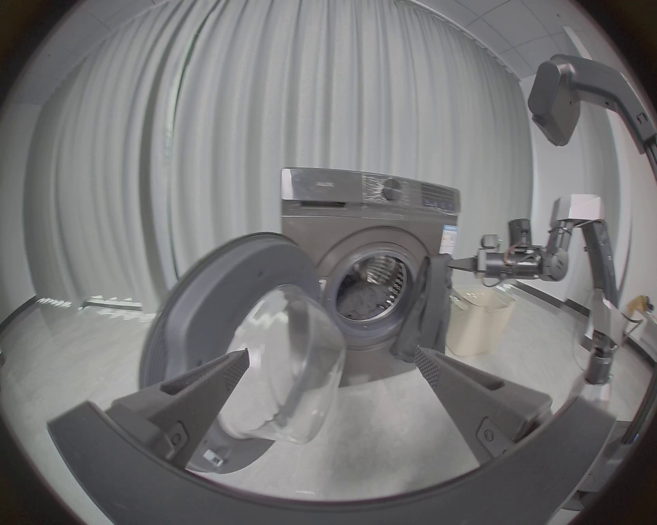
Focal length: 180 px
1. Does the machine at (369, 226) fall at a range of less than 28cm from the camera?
No.
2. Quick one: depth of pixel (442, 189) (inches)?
19.5
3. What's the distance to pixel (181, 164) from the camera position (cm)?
75.5
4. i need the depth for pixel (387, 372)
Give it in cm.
69.0
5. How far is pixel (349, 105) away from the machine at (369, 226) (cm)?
89.8
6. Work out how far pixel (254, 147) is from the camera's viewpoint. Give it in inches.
32.7
